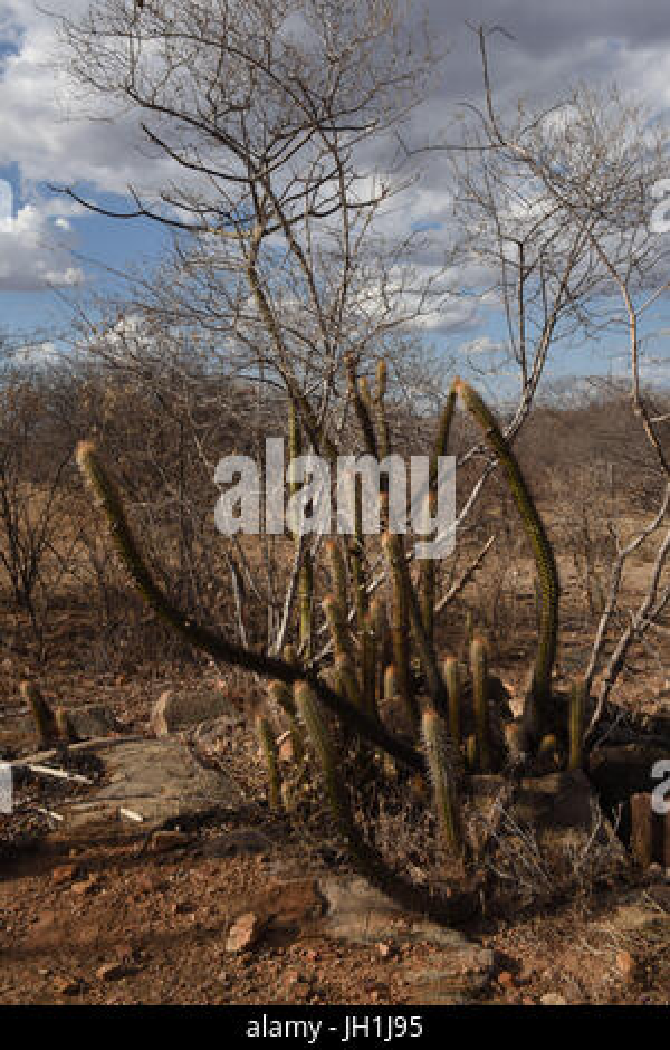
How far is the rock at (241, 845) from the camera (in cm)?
390.4
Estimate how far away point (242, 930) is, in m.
3.297
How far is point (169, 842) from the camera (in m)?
3.906
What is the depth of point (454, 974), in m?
3.102
